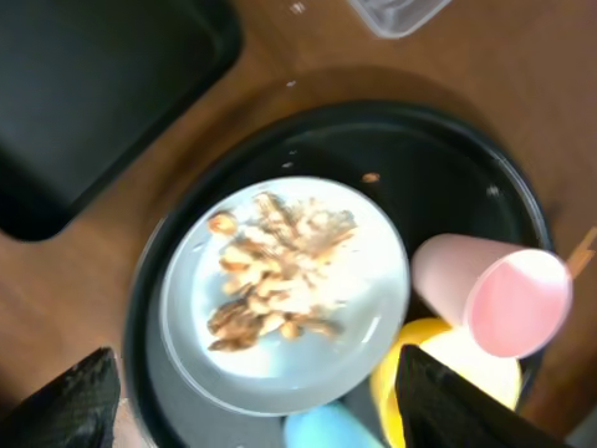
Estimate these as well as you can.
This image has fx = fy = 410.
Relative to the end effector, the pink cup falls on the right.
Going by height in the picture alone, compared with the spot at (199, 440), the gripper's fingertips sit higher.
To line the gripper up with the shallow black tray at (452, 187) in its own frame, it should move 155 mm to the right and 44 mm down.
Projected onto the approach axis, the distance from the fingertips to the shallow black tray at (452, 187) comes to 236 mm.
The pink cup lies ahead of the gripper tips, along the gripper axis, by 169 mm.
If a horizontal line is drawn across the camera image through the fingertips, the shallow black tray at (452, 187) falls above it.
